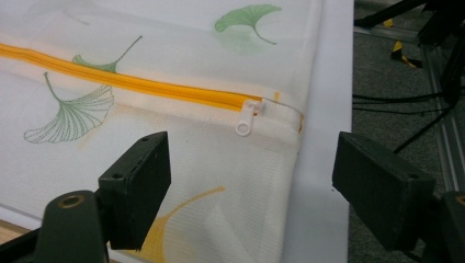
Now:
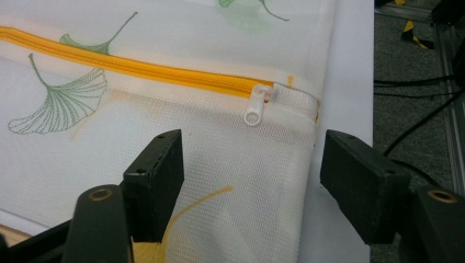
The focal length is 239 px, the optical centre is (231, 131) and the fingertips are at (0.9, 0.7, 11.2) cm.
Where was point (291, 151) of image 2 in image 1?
[277, 158]
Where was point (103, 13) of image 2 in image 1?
[112, 37]
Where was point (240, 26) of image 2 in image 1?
[234, 49]
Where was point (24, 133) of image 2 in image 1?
[38, 142]
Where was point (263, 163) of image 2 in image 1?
[252, 168]
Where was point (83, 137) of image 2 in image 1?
[91, 146]
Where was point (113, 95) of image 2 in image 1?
[119, 109]
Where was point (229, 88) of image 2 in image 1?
[222, 103]
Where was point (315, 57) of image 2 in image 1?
[299, 76]
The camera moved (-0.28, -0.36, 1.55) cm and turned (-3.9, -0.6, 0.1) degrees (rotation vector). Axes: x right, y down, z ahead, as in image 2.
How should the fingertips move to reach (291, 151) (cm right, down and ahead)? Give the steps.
Match in image 1: (277, 158)
Lens distortion: small
With the camera's turn undone = (277, 158) rotated by (3.9, 0.6, -0.1) degrees = (279, 142)
Disparity in x = 279 - 291 = -12 px
Pixels from centre = 279 - 231 = 48 px
Depth = (focal length * move right - pixels from centre * move ahead) / disparity = (239 * (-0.28) - 48 * 1.55) / (-12) = (-66.92 - 74.4) / (-12) = -141.32 / (-12) = 11.8 cm
Right of the camera = (x - centre x) * depth / focal length = (291 - 231) * 11.8 / 239 = 3.0 cm
Down from the camera = (y - centre y) * depth / focal length = (151 - 131) * 11.8 / 239 = 1.0 cm
From the fingertips = (right, down, depth) - fingertips = (3.0, 1.0, 11.8) - (0.9, 0.7, 11.2) = (2.1, 0.3, 0.6) cm
Between the fingers? maybe
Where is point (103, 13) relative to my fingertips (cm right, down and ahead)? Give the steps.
Match in image 1: (112, 37)
Lens distortion: small
With the camera's turn undone = (112, 37) rotated by (3.9, 0.6, -0.1) degrees = (111, 18)
Disparity in x = 111 - 103 = 8 px, too small to triangulate
Depth ~ 16.8 cm
Right of the camera = (x - centre x) * depth / focal length = (103 - 231) * 16.8 / 239 = -9.0 cm
Down from the camera = (y - centre y) * depth / focal length = (13 - 131) * 16.8 / 239 = -8.3 cm
From the fingertips = (right, down, depth) - fingertips = (-9.0, -8.3, 16.8) - (0.9, 0.7, 11.2) = (-9.9, -9.0, 5.6) cm
Between the fingers? no
